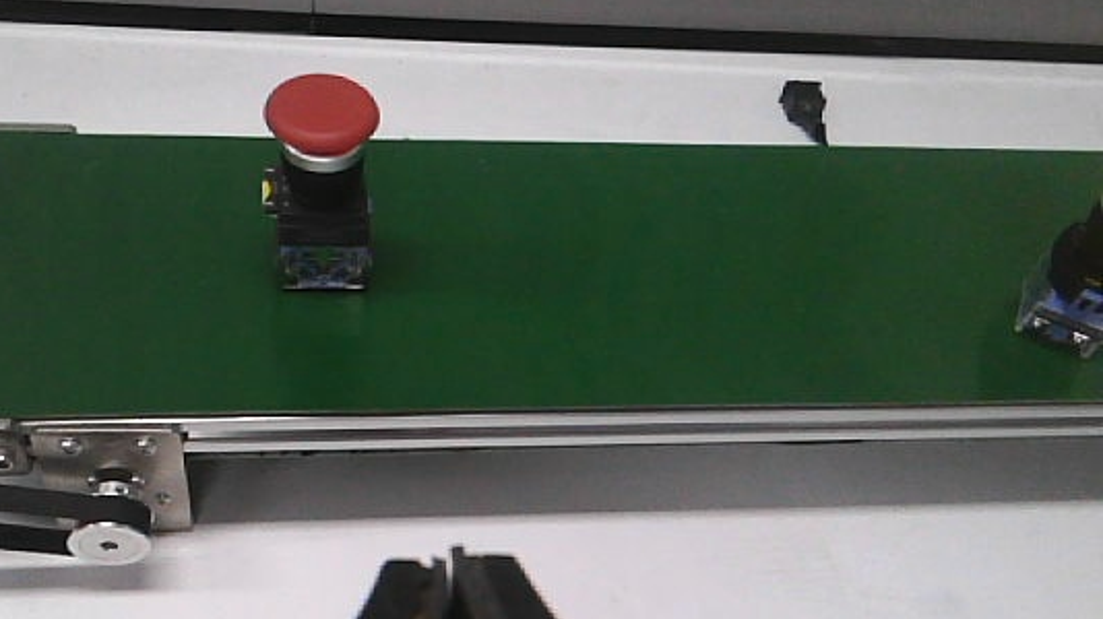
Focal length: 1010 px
| the red button @ 325,116 est. width | 3.7 cm. |
